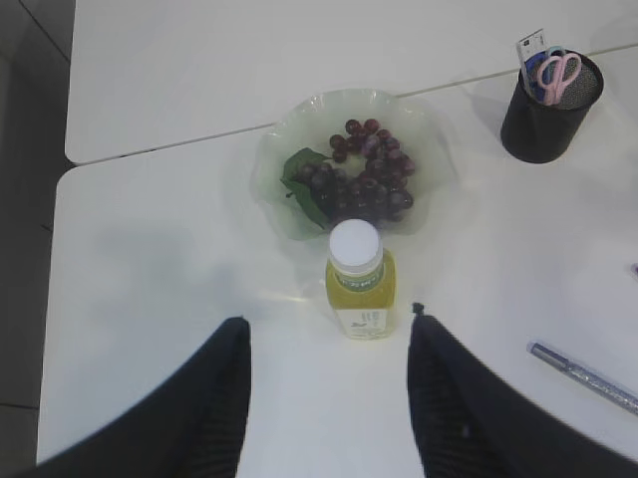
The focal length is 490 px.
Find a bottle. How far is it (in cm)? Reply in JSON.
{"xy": [360, 271], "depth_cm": 36.1}
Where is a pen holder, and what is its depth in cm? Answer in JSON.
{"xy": [536, 131], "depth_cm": 54.5}
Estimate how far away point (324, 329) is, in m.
0.541
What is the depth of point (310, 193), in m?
0.547
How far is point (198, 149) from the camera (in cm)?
67.4
